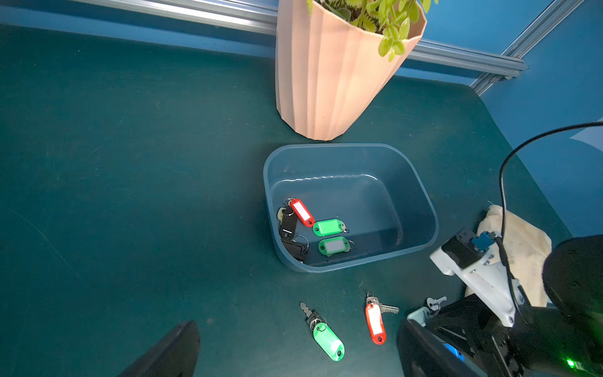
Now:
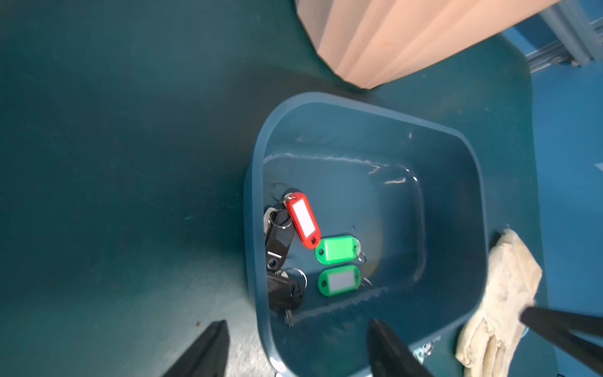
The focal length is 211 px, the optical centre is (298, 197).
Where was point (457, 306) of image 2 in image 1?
[420, 247]
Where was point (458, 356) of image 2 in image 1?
hidden
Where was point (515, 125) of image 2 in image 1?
[474, 130]
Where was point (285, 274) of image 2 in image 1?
[293, 240]
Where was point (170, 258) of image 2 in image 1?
[237, 234]
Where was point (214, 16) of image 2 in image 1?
[245, 132]
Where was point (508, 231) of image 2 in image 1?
[492, 206]
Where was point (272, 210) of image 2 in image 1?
[282, 209]
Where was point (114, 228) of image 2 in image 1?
[214, 222]
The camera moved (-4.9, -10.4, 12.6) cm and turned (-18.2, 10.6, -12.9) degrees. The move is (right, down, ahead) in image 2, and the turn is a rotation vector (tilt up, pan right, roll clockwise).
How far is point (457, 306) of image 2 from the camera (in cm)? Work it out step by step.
Same point in image 1: (420, 247)
Lens distortion: small, but non-square pixels can throw off triangulation
Estimated depth ≈ 20.5 cm
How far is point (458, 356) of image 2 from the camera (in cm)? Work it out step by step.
Same point in image 1: hidden, so can't triangulate
Estimated depth ≈ 28.4 cm
